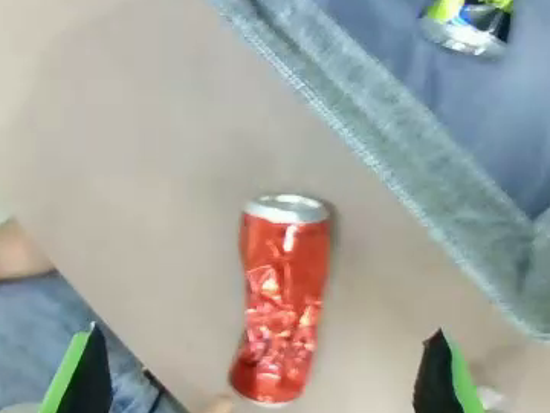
the spot at pixel (x=388, y=256) depth (from camera) = 346 mm
the spot at pixel (x=344, y=32) distance to camera = 318 mm
real distance the spot at pixel (x=246, y=2) to the spot at pixel (x=388, y=256) = 176 mm
range to the spot at pixel (x=324, y=19) = 318 mm
lens-to-spot at pixel (x=11, y=351) distance = 425 mm
the spot at pixel (x=168, y=230) z-depth = 387 mm
depth reading for the spot at pixel (x=246, y=2) = 296 mm
depth to the spot at pixel (x=249, y=37) = 261 mm
